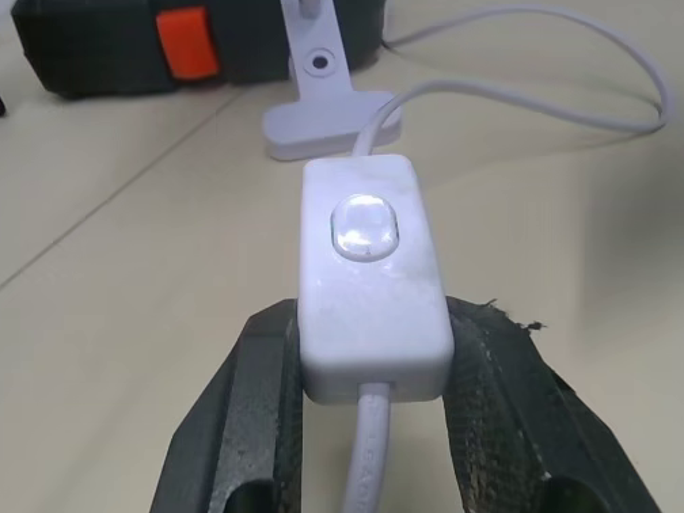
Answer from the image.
Input: Measure how far the small white switch at (368,272) and the spot at (338,110) are from each other.
a. 0.109 metres b. 0.209 metres c. 0.057 metres
Output: b
Input: What's the z-distance of the small white switch at (368,272) from the camera?
a. 0.087 metres b. 0.140 metres c. 0.226 metres d. 0.364 metres
Output: a
Input: depth from camera for the spot at (656,140)
a. 0.055 metres b. 0.091 metres c. 0.152 metres d. 0.253 metres
Output: d
Input: What is the distance between the camera and the spot at (501,171)?
a. 0.373 metres b. 0.246 metres c. 0.859 metres d. 0.566 metres
Output: b
Input: Compute the depth of the spot at (338,110) in camera coordinates.
a. 0.474 metres b. 0.280 metres
Output: b
Input: what depth is the spot at (130,14) at
a. 0.324 metres b. 0.169 metres
Output: a
